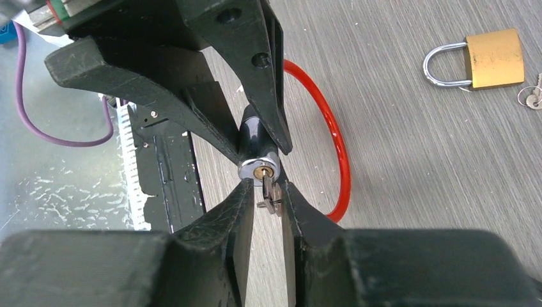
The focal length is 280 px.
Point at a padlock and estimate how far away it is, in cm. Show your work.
Location: (493, 57)
Endpoints: (468, 35), (477, 88)
Size in pixels = √((477 − 468)² + (88 − 35)²) = 54 px
True size ≈ 6.6 cm
Distance = focal length × true size / size in pixels = 280 × 6.6 / 54 = 34.2 cm
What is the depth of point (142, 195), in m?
0.443
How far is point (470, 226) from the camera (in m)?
0.316
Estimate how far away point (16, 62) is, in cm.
57.9
